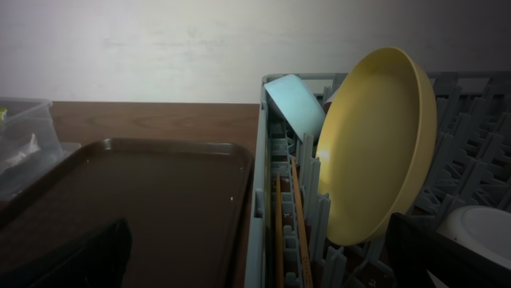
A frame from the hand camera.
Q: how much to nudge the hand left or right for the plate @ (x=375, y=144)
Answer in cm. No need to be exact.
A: right 12
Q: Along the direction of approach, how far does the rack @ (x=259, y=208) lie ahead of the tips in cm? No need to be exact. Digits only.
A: 10
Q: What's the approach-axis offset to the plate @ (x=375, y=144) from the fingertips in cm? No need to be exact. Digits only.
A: 16
